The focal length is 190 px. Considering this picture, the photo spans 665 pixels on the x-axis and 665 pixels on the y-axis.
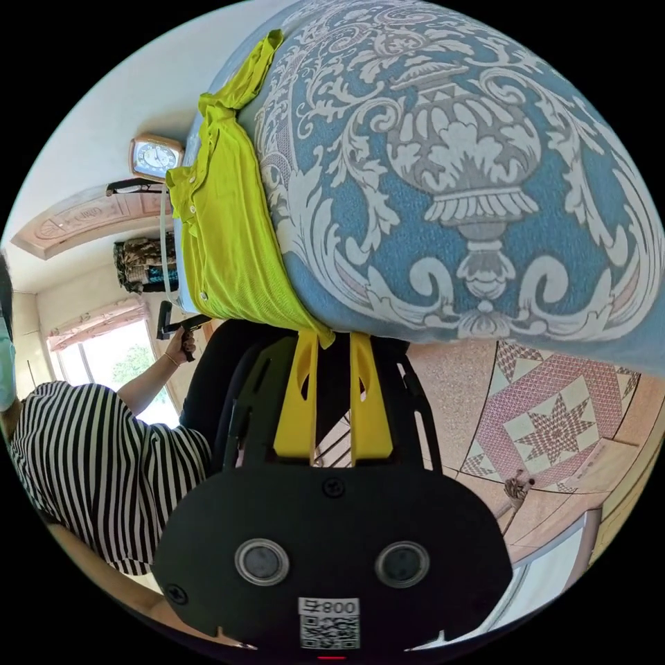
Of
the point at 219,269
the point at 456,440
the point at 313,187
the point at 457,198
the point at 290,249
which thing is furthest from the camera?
the point at 456,440

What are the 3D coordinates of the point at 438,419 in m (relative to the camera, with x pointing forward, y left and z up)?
(0.611, -0.387, -0.295)

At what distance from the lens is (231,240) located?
0.20 metres

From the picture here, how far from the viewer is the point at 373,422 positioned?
0.225ft

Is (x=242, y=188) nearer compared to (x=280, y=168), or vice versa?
(x=280, y=168)

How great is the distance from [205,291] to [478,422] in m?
0.85

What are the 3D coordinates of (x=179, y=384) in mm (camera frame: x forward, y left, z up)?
(2360, 2334, -696)

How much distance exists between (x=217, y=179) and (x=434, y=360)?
701 millimetres

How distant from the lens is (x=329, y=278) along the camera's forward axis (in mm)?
109

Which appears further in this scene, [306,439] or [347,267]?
[347,267]

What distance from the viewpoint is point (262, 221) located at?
0.446 feet

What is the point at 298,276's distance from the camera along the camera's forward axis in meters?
0.13

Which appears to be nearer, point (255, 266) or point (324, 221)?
point (324, 221)

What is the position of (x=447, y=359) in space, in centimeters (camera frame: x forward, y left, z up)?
(54.0, -35.8, -6.7)

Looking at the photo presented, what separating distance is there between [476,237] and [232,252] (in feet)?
0.77

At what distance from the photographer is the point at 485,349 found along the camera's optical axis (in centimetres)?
45.1

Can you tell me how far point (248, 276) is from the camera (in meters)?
0.18

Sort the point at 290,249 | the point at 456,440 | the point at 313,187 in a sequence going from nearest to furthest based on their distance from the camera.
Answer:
the point at 313,187 → the point at 290,249 → the point at 456,440

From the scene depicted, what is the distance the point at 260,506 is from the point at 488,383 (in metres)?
0.66

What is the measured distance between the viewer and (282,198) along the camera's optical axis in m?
0.12

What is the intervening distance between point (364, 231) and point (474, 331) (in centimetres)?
7.0

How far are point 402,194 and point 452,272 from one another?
0.129 ft

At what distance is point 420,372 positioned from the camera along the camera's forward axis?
61.1cm
